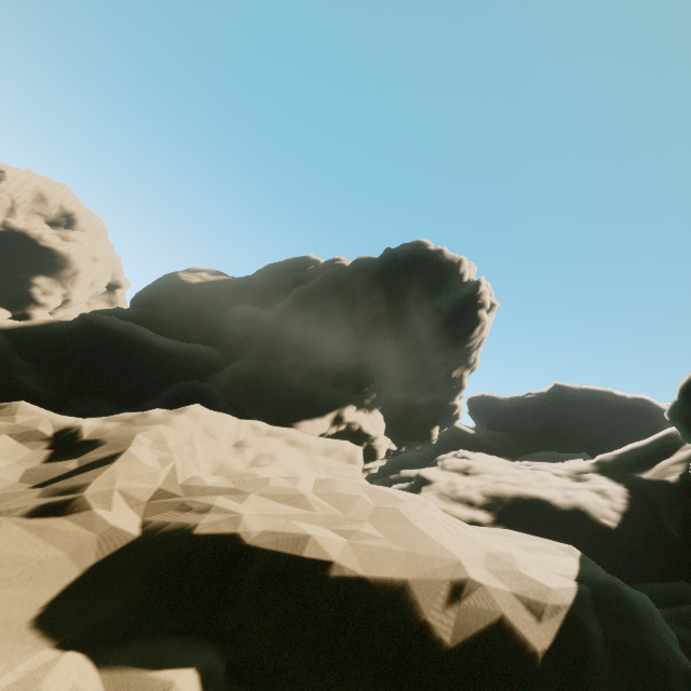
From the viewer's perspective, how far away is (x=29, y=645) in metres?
2.68

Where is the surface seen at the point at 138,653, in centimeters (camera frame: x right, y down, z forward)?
(-165, 246, 276)

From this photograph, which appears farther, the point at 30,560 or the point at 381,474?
the point at 381,474

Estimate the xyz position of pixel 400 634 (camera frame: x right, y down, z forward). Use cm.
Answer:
(48, 253, 302)

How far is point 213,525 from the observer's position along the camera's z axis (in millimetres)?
3656

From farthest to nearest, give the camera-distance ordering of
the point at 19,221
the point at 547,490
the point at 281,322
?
the point at 19,221 → the point at 281,322 → the point at 547,490

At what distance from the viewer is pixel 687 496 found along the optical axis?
2044 centimetres

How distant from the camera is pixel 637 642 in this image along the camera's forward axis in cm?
348

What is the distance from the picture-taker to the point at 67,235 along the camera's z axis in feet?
242

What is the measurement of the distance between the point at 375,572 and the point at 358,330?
28.1m

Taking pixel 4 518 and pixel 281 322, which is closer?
pixel 4 518

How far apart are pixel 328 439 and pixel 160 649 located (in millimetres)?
4709

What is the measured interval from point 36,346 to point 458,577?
2771cm

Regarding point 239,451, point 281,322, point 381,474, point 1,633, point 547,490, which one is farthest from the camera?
point 381,474

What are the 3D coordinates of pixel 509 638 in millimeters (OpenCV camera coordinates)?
(1465, 2625, 3094)

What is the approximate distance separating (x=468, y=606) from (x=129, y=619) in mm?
3071

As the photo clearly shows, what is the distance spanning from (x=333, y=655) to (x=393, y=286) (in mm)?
30086

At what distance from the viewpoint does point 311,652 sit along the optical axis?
2939 millimetres

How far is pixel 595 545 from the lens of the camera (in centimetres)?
2067

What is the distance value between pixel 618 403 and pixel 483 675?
58422 millimetres

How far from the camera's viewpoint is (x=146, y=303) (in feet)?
142

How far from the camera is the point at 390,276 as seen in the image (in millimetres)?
31469

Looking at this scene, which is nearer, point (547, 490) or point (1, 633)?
point (1, 633)
